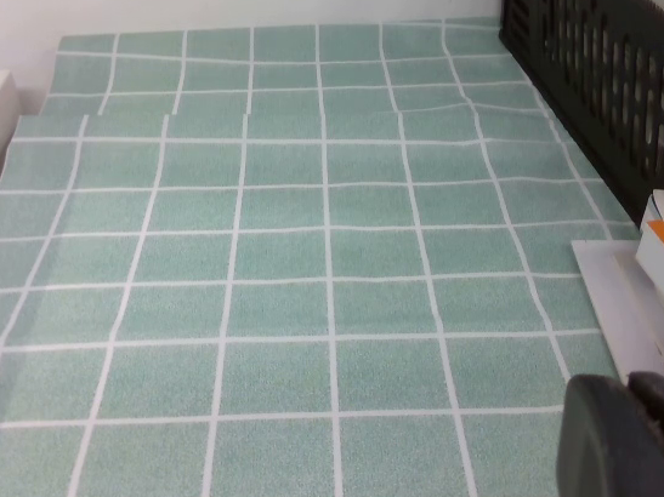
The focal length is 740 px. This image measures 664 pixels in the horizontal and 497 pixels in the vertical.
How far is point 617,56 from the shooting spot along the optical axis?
1.277 feet

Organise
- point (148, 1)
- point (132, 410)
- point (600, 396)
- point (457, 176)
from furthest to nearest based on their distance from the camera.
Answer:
point (148, 1) → point (457, 176) → point (132, 410) → point (600, 396)

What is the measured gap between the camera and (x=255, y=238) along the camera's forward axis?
15.16 inches

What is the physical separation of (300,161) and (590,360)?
0.201 metres

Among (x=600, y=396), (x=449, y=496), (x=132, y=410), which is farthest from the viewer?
(x=132, y=410)

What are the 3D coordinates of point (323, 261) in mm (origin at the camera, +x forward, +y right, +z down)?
(371, -4, 6)

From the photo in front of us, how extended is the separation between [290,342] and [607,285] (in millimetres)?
152

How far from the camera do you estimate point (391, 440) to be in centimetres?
29.1

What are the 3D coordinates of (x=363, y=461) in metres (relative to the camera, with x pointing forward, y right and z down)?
(0.285, 0.012, 0.082)

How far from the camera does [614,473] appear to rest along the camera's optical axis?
0.086 meters

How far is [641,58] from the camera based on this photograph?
14.38 inches

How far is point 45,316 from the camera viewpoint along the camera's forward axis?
345 mm

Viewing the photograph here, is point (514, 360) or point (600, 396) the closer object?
point (600, 396)

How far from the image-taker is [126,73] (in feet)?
1.716

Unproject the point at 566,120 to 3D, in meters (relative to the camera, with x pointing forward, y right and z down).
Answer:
(0.462, 0.147, -0.080)

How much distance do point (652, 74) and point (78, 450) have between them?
30.8 centimetres

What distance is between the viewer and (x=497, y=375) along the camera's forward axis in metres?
0.315

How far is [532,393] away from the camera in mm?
307

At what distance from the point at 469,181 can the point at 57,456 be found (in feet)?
0.839

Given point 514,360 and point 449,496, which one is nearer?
point 449,496

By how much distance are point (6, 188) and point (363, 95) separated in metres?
0.233

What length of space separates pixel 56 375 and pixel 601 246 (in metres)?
0.265

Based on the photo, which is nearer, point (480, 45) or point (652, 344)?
point (652, 344)
